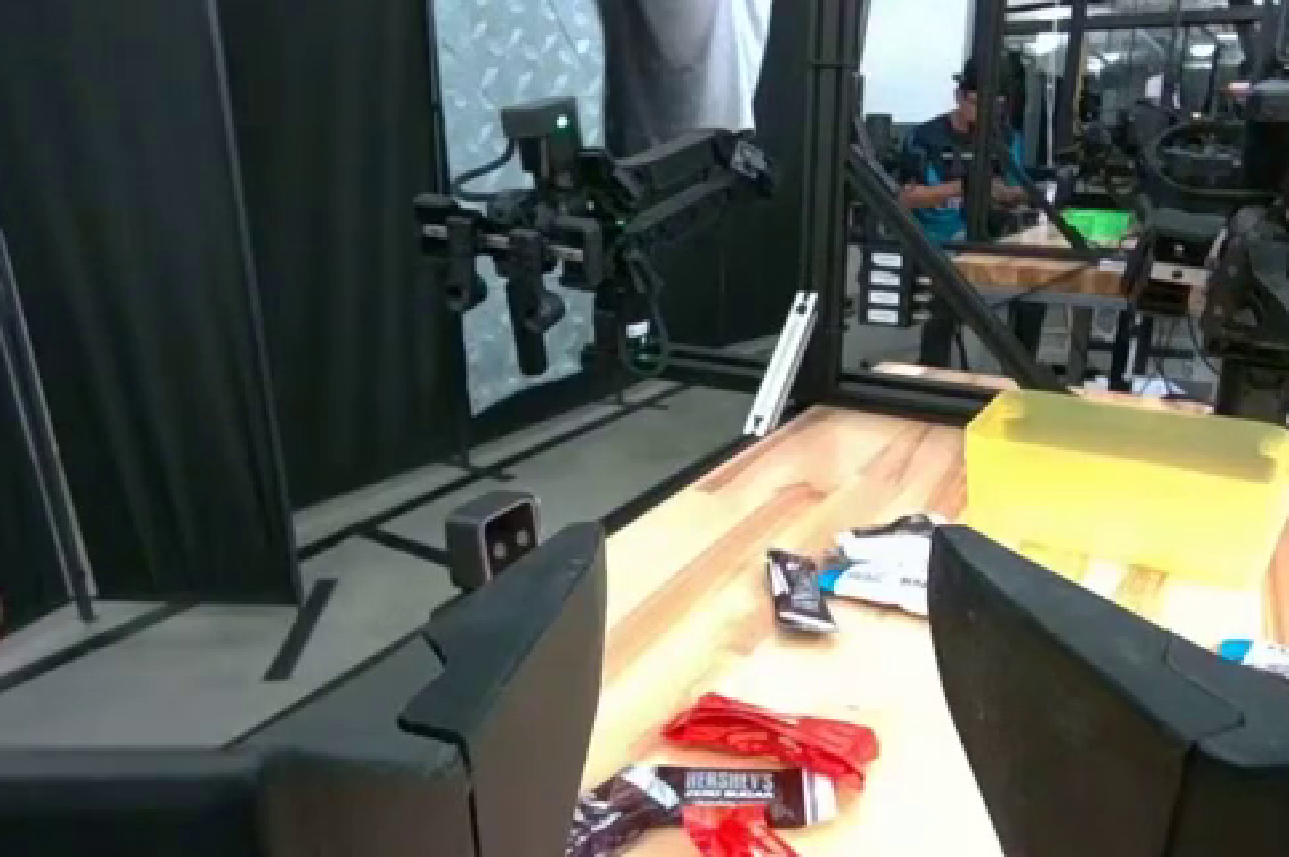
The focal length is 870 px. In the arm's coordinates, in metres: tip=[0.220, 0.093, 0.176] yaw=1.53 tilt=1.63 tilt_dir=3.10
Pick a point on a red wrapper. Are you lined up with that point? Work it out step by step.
Red wrapper: at (739, 842)
Going straight down, the gripper lands: below the image
Offset right in the image ≈ 0.002 m
Offset up in the image ≈ 0.143 m
Image right, in the arm's axes = (cos(yaw), sin(yaw)) = (cos(1.53), sin(1.53)) = (0.041, 0.999)
Image up, in the arm's axes = (-sin(yaw), cos(yaw)) = (-0.999, 0.041)
Move = offset right * image right + offset up * image up = 0.002 * (0.041, 0.999) + 0.143 * (-0.999, 0.041) = (-0.143, 0.008) m
Goal = tip + move = (0.220, 0.093) + (-0.143, 0.008) = (0.077, 0.101) m
Length of the move = sqrt((-0.143)^2 + 0.008^2) = 0.143 m
Lined up (within 0.02 m)? 0.143 >= 0.02, so no
